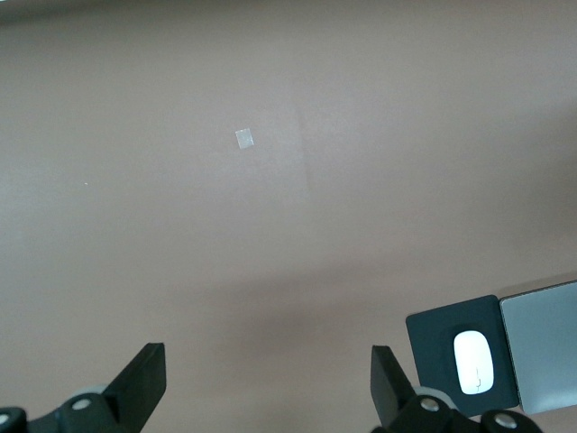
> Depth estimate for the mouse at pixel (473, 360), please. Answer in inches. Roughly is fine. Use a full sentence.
Looking through the camera, the mouse at pixel (473, 360) is about 24 in away.
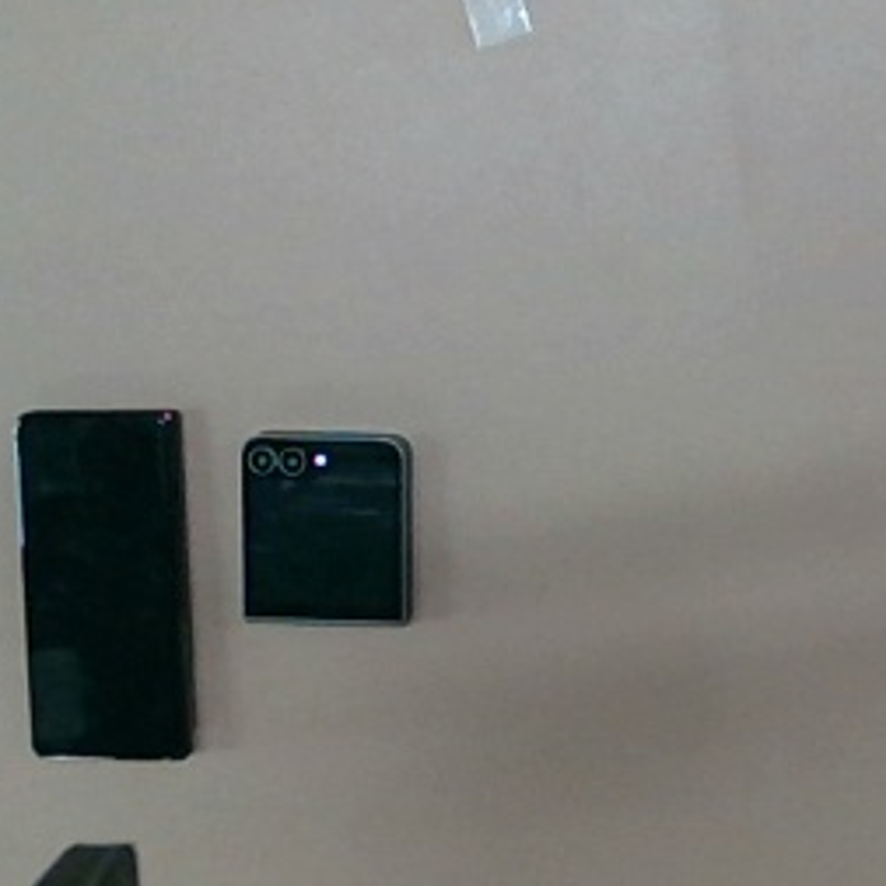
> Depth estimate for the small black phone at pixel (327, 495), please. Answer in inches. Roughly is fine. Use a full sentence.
Looking through the camera, the small black phone at pixel (327, 495) is about 23 in away.
